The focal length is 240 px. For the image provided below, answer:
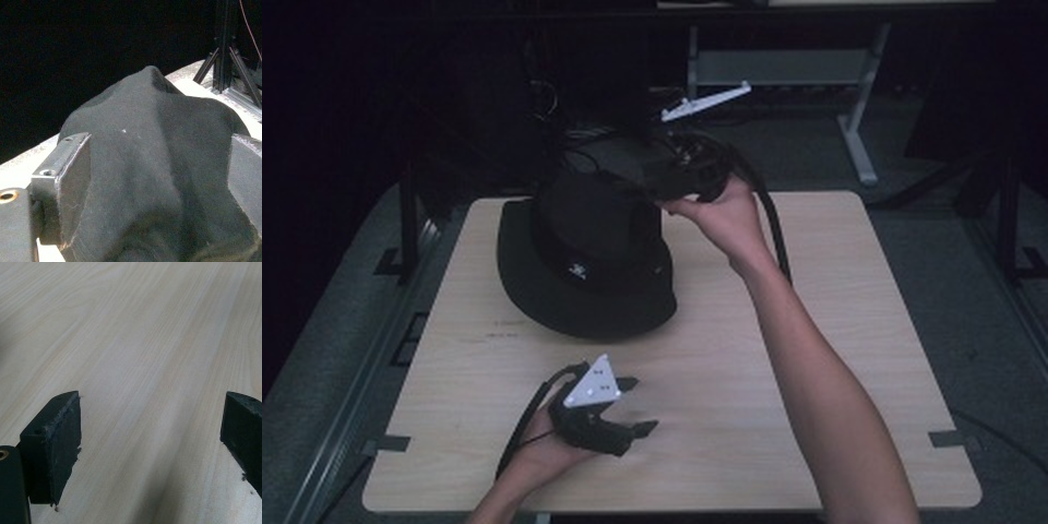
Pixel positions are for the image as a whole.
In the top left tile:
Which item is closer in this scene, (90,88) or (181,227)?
(181,227)

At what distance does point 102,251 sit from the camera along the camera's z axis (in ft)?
0.478

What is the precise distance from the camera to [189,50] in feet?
4.560

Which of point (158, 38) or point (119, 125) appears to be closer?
point (119, 125)

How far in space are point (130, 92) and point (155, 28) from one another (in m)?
1.135

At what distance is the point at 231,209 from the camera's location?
0.128 meters

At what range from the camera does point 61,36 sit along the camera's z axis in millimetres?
1010

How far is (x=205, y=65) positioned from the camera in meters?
1.378

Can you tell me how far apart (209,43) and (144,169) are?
1.490m

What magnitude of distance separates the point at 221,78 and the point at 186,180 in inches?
55.55

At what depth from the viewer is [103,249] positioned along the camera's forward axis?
0.145 metres

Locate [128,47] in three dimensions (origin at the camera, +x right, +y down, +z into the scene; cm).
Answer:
(-1.3, -41.7, 118.4)

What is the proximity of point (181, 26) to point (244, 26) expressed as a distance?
0.329 metres

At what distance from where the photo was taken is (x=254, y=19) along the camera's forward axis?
45.98 inches

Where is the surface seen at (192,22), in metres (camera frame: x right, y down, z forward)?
(0.337, -0.593, 1.282)

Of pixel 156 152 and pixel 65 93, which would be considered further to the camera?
pixel 65 93

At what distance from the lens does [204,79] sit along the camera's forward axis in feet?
4.877
